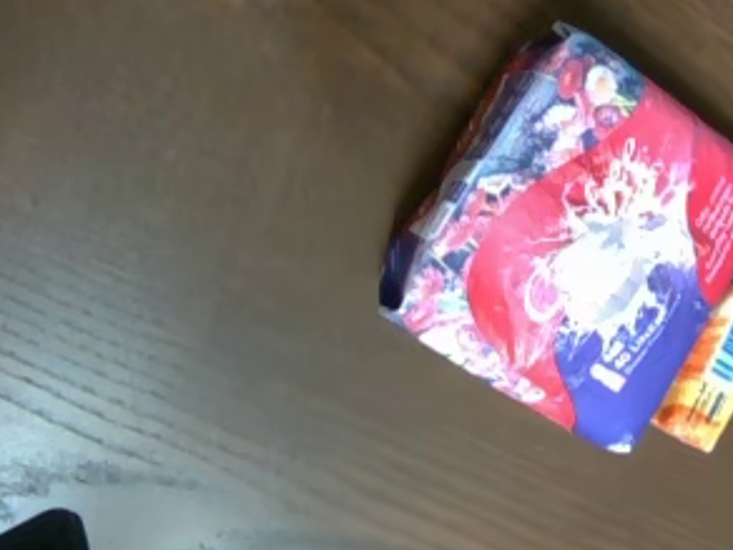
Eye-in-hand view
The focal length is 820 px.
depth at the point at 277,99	0.326 m
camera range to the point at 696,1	0.355 m
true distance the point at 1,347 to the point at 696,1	0.324 m
